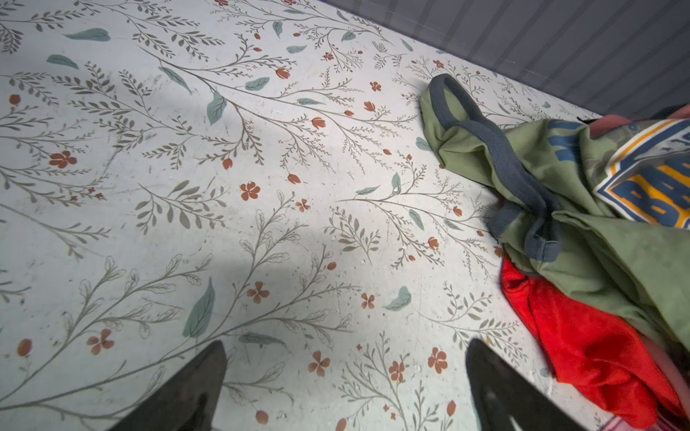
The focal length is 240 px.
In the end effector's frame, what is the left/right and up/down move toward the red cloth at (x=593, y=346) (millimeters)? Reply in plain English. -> Go 209 mm right and 94 mm down.
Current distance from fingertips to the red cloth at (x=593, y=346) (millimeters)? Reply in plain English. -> Around 240 mm to the red cloth at (x=593, y=346).
